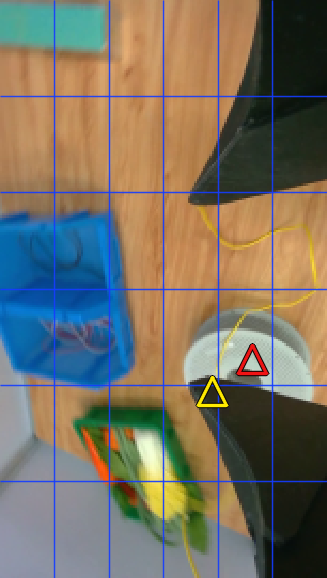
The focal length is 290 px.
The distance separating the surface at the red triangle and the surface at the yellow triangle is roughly 335 millimeters.
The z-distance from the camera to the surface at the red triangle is 439 millimeters.
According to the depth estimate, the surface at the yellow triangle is 130 millimeters from the camera.
